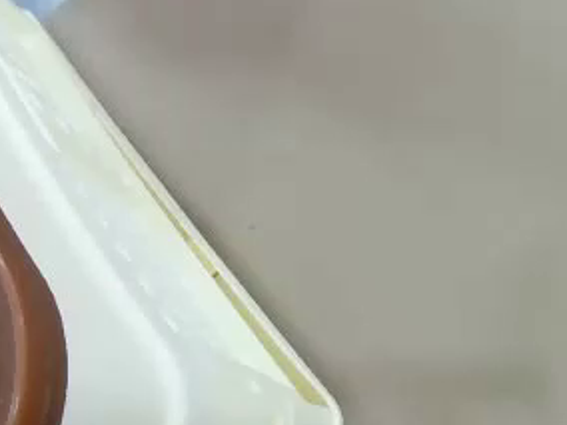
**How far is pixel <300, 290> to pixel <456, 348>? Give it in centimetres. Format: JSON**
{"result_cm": 5.9}

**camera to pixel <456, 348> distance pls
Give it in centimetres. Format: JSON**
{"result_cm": 24.2}

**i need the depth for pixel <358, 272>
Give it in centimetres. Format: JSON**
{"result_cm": 25.5}

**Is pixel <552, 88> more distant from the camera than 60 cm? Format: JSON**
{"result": false}

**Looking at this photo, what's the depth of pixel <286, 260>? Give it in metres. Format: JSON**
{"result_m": 0.261}

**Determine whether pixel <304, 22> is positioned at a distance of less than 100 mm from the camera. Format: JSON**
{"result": false}

